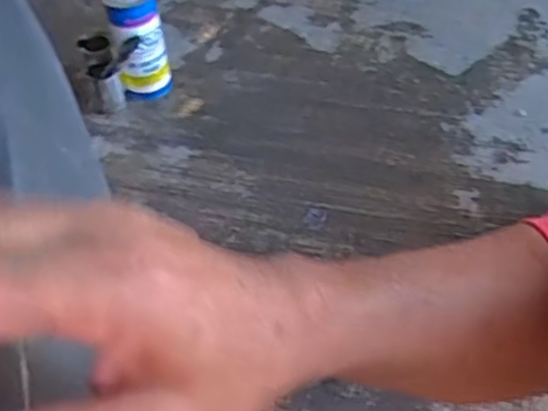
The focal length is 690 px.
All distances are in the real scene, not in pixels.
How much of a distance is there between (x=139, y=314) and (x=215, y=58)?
1169 millimetres

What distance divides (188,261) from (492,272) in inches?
7.16

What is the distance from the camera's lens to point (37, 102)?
1.402ft

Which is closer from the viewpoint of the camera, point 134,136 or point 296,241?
point 296,241

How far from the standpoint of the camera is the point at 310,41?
134.9 cm

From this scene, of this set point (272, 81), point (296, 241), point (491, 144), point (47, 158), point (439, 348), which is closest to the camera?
point (439, 348)

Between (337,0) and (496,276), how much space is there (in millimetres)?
1190

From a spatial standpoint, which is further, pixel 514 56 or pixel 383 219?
pixel 514 56

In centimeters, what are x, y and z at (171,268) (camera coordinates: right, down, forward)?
(-3.0, 1.9, 21.2)

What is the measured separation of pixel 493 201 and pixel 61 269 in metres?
0.978

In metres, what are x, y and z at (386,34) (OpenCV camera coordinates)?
(0.224, -0.343, 1.351)

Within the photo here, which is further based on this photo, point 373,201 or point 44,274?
point 373,201

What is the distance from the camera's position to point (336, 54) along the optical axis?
132.6 centimetres

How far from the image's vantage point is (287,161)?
45.24 inches

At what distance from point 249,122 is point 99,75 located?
0.269 meters

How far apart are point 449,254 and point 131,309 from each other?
193 millimetres

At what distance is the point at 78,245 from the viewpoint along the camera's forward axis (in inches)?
8.11

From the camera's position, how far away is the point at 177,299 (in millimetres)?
209

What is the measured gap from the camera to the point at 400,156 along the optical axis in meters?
1.149

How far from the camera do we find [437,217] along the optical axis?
1.062 m

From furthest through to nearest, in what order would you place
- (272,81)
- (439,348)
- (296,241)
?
(272,81) > (296,241) > (439,348)

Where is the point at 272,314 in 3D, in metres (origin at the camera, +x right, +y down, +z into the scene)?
(0.000, 0.038, 0.242)

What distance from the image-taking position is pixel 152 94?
49.43 inches
